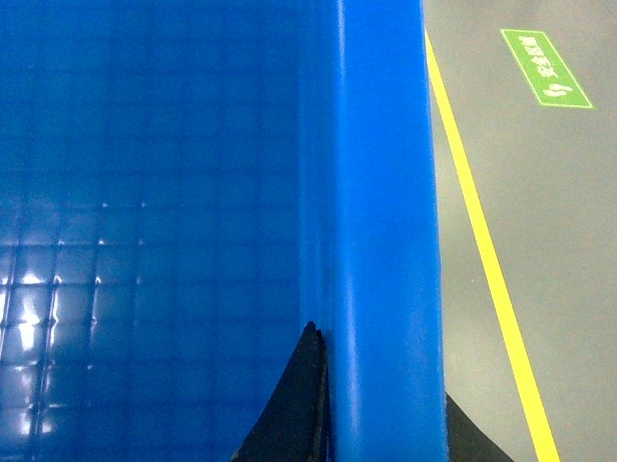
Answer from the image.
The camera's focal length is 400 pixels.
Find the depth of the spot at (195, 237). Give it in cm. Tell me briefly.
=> 21.8 cm from the camera.
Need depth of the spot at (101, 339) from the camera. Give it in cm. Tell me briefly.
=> 20.6 cm from the camera.
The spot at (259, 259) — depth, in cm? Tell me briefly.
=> 21.6 cm, roughly.
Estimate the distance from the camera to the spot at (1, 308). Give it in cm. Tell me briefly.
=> Somewhere near 20.8 cm.
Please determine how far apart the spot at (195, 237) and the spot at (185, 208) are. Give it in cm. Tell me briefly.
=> 1.8 cm
